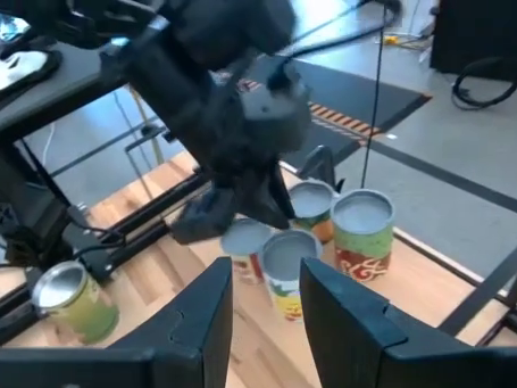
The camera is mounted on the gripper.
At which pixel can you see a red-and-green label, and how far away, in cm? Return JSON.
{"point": [364, 238], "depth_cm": 36.8}

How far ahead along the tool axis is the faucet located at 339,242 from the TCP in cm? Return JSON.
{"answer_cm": null}

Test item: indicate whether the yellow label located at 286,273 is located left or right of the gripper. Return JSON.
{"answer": "right"}

